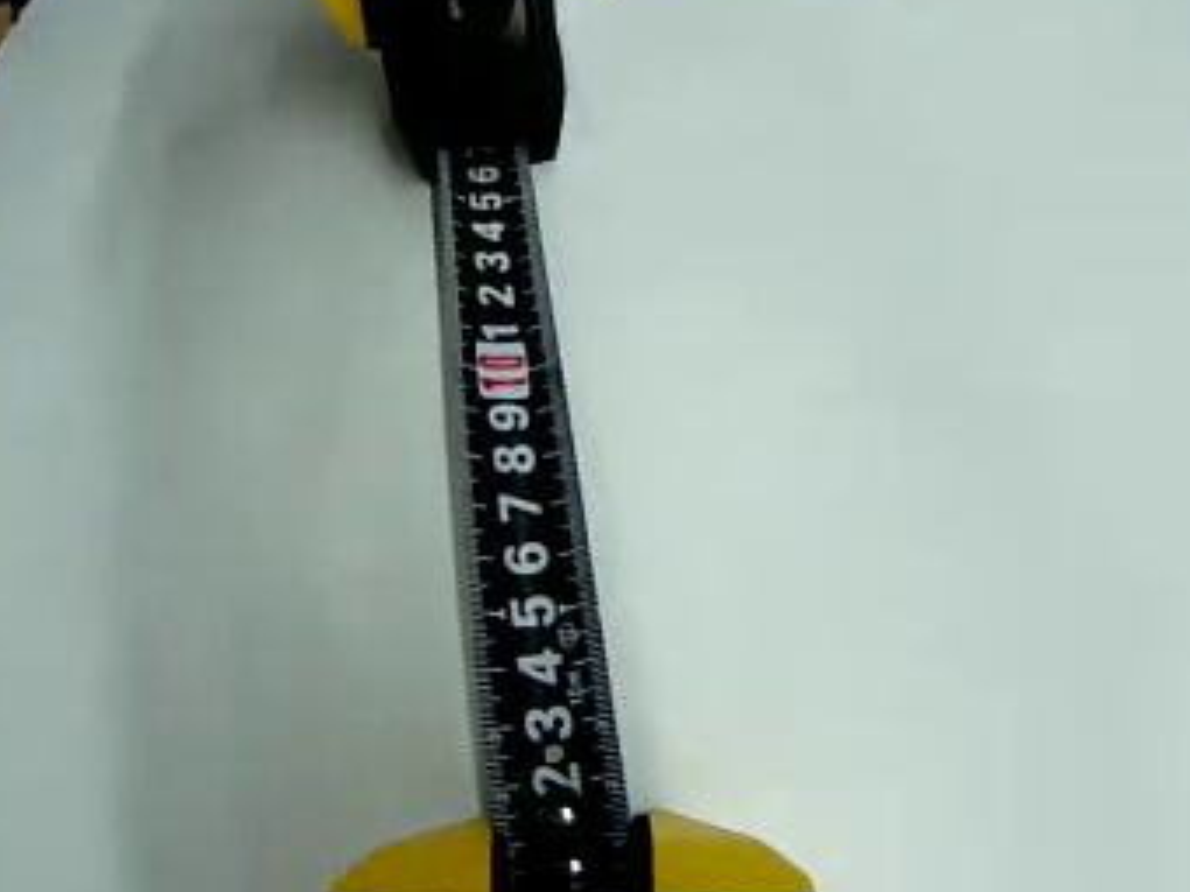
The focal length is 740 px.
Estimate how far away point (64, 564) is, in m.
0.149
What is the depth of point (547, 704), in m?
0.121
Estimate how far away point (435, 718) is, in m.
0.134
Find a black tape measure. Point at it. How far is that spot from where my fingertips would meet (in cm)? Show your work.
Where the fingertips would meet: pixel (600, 813), depth ≈ 12.5 cm
Black tape measure: pixel (544, 708), depth ≈ 12.1 cm
Ahead = object depth - fingertip depth = 12.1 - 12.5 = -0.4 cm
Right of the fingertips ≈ -1.0 cm
Down from the fingertips ≈ -2.2 cm
Total distance = √(ahead² + right² + down²) = √((-0.4)² + (-1.0)² + (-2.2)²) = 2.4 cm
